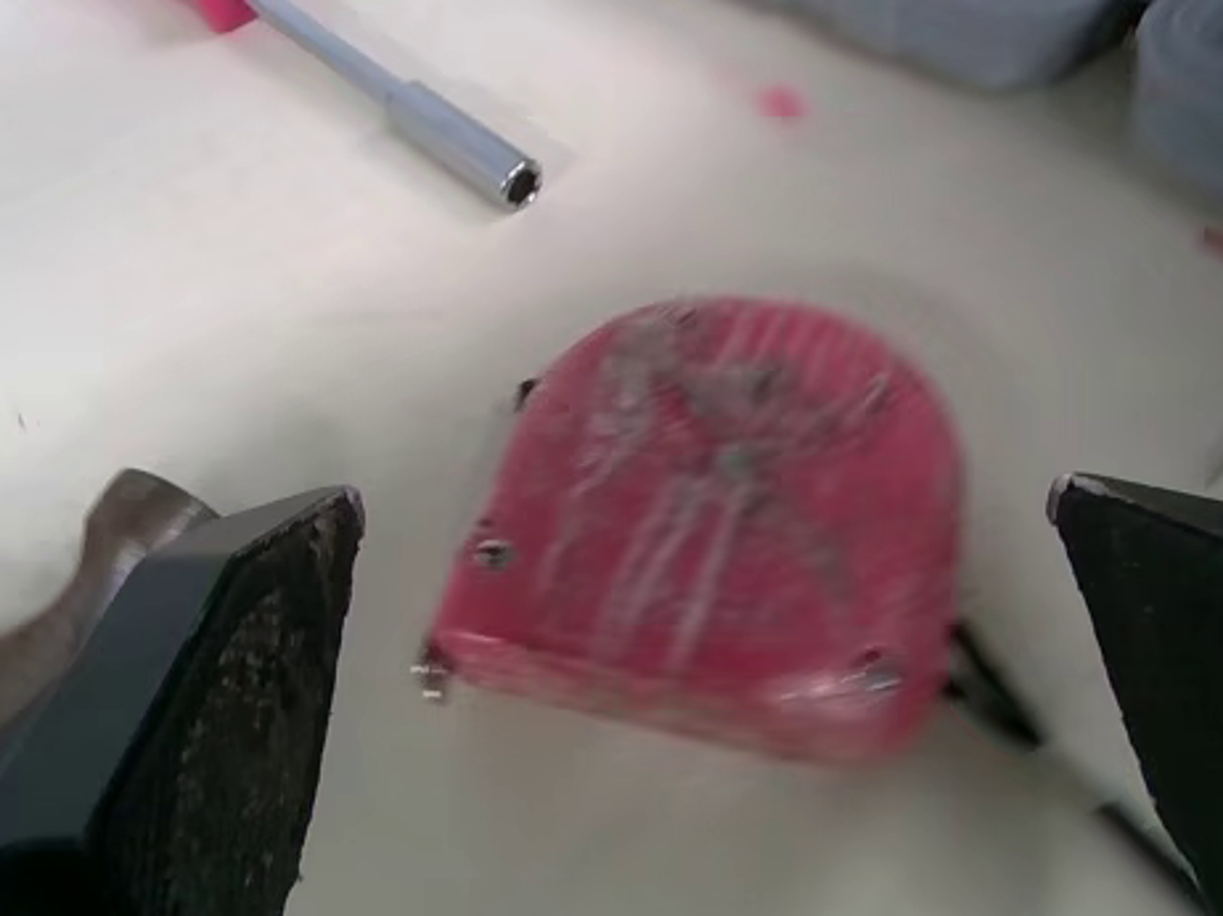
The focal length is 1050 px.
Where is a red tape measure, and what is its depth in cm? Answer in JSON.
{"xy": [700, 530], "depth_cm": 10.9}
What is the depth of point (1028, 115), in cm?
16.3
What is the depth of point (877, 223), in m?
0.155
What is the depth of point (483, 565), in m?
0.110
